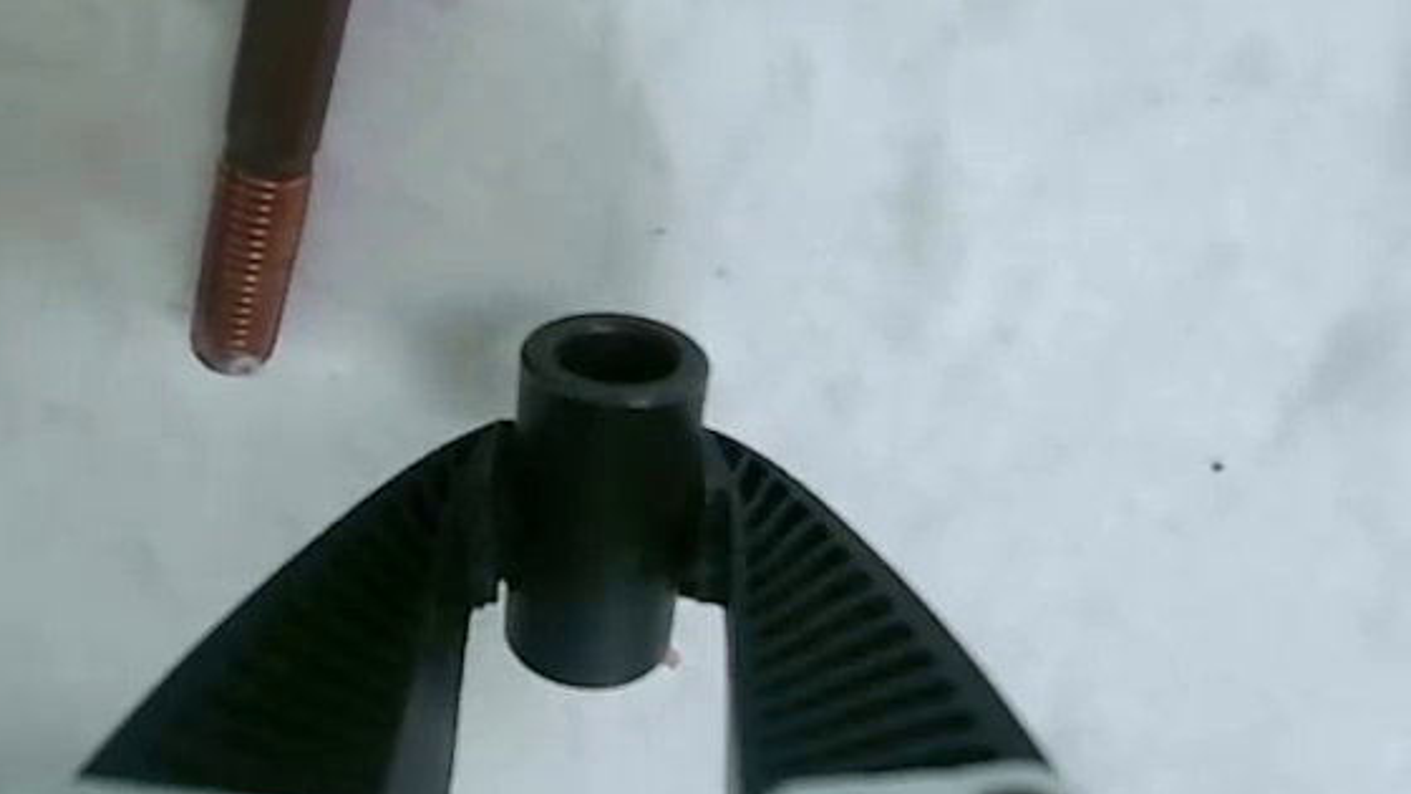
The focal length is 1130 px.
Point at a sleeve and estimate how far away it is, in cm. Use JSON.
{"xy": [605, 575], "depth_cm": 12.1}
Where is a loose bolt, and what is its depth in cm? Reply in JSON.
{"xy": [291, 46], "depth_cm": 11.7}
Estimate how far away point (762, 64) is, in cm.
12.7
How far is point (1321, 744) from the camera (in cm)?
16.8
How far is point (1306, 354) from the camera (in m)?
0.14
